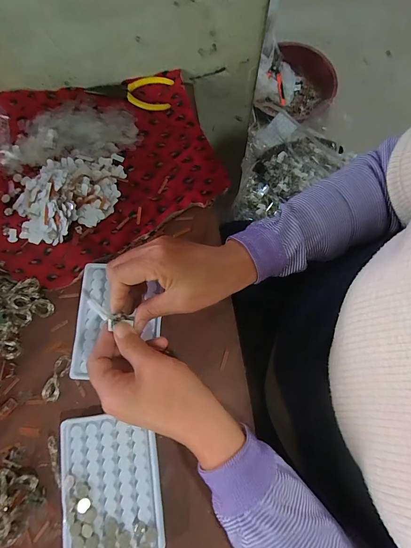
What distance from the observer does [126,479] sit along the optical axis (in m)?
0.295

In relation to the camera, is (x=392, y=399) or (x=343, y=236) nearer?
(x=392, y=399)

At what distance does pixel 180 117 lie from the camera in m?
0.409

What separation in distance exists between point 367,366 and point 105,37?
46.5 cm

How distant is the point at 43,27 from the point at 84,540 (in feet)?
1.801

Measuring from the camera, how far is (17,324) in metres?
0.343

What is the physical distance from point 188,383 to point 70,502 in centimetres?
18.5

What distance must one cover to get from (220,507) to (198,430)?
61 mm

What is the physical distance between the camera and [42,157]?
0.387 meters

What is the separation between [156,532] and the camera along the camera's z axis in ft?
0.922

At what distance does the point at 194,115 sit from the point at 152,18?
0.114 meters

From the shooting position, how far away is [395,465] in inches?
8.01

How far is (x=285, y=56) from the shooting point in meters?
1.255

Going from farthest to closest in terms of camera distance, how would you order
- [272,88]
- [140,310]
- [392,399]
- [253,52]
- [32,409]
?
[272,88], [253,52], [32,409], [140,310], [392,399]

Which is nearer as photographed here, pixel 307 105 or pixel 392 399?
pixel 392 399

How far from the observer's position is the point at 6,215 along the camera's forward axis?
375 mm

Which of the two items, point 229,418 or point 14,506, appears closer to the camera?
point 229,418

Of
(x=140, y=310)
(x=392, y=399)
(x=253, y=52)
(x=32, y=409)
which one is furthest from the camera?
(x=253, y=52)

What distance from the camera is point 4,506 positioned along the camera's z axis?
29.1 centimetres

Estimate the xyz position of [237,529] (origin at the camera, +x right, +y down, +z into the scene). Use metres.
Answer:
(0.023, 0.186, 0.215)

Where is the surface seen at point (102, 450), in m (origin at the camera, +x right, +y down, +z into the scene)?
(-0.105, 0.180, 0.302)

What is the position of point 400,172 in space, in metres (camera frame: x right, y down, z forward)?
(0.198, -0.103, 0.300)

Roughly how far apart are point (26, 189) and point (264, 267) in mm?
314
